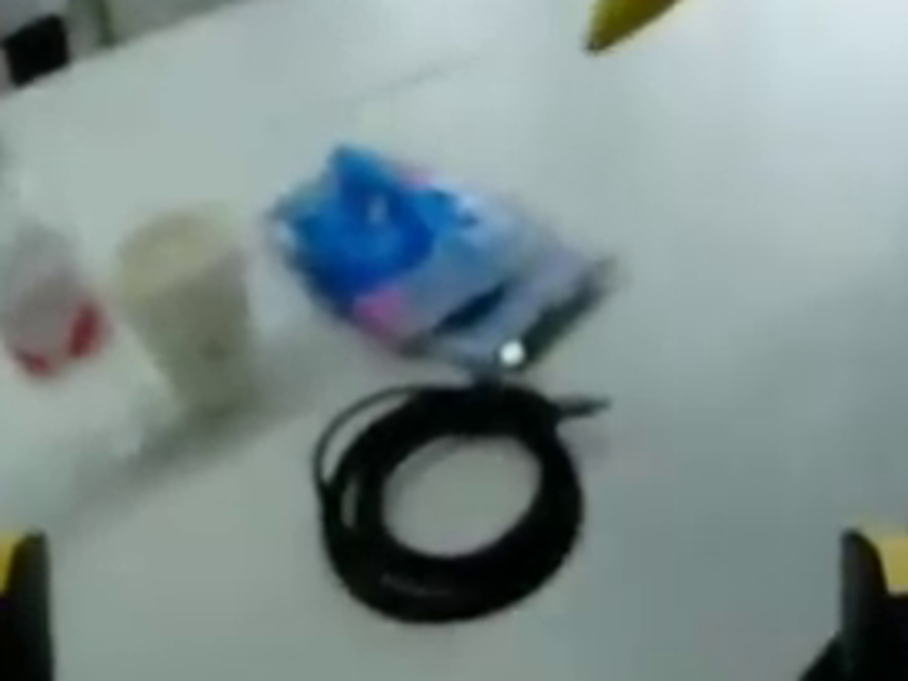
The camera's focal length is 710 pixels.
[request] A box must be placed so both the paper cup @ [191, 308] and the blue packet @ [435, 258] are to its right in the image. Which one should it sit just beside, the blue packet @ [435, 258] or the paper cup @ [191, 308]?
[reply] the paper cup
[request] Would a hand coming straight in from the right edge of the frame pass the blue packet @ [435, 258]'s horizontal position before reaching the red label @ [81, 332]'s?
[reply] yes
